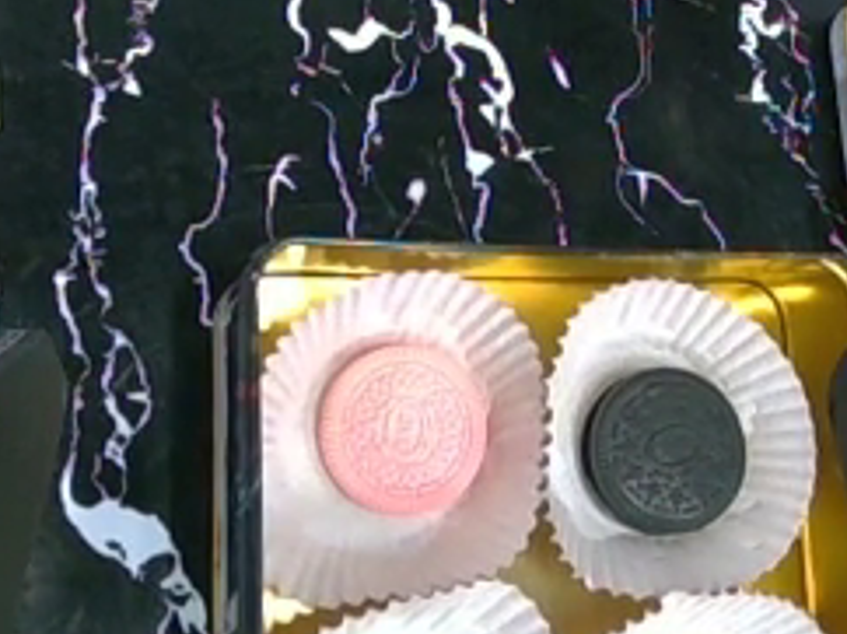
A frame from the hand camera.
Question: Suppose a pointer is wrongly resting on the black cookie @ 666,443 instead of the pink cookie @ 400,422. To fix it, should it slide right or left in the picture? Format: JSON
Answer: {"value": "left"}

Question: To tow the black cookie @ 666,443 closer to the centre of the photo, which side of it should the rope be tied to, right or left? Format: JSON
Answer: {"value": "left"}

